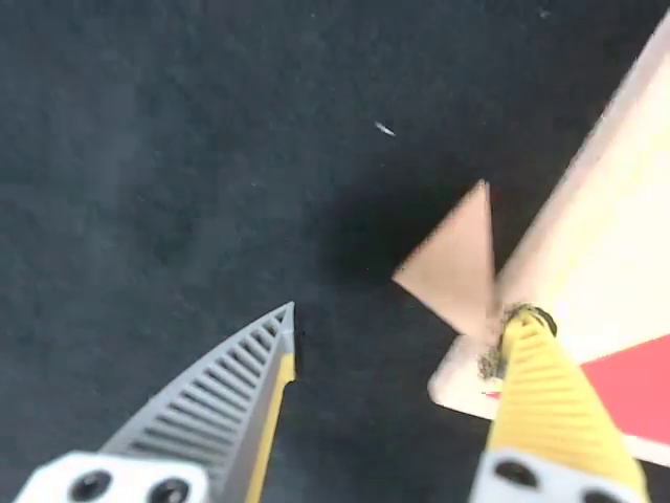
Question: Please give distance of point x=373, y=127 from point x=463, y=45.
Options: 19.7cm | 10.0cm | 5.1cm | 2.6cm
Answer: 2.6cm

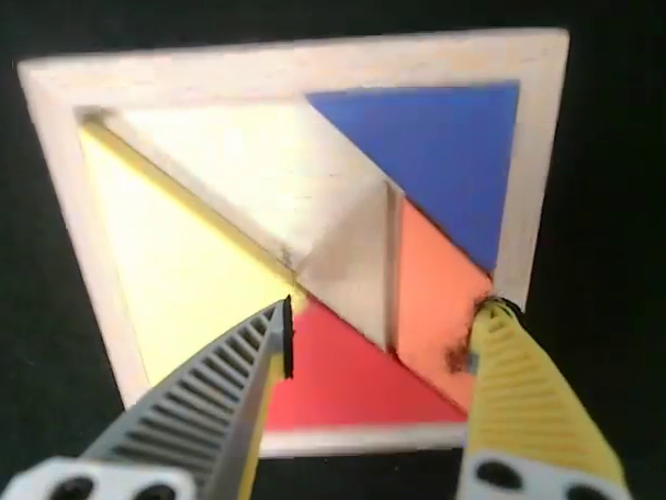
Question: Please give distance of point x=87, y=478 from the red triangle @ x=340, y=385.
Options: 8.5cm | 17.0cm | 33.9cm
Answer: 8.5cm

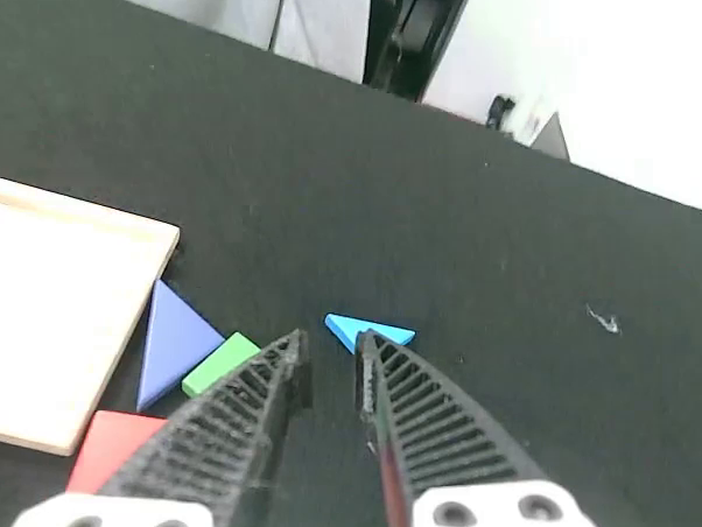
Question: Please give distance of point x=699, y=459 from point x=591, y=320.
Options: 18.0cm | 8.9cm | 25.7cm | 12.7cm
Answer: 8.9cm

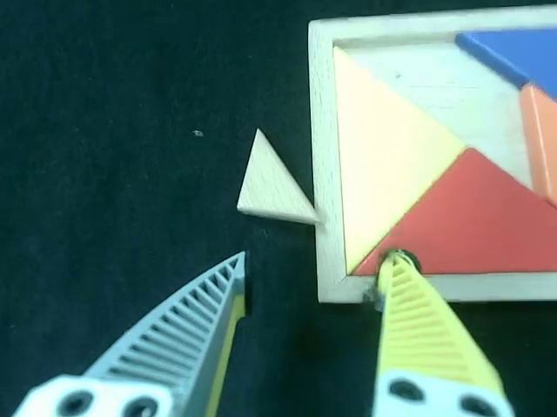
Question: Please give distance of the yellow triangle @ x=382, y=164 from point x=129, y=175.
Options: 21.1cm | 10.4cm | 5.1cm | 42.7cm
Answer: 10.4cm

